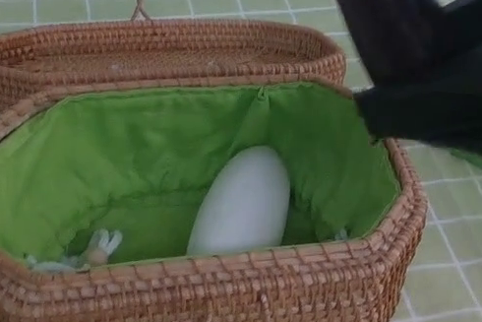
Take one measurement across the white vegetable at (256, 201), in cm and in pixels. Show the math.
Physical span ≈ 5.7 cm
Endpoints: (203, 201), (288, 201)
Apparent span = 288 - 203 = 85 px
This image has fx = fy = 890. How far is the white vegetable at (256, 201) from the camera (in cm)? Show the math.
Distance from the camera = focal length × physical span / apparent span = 890 × 5.7 / 85 = 59.7 cm
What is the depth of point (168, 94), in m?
0.567
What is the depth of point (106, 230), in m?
0.576
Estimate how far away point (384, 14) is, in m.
0.408
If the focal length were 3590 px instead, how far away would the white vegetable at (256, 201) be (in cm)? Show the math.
Distance from the camera = focal length × physical span / apparent span = 3590 × 5.7 / 85 = 240.7 cm
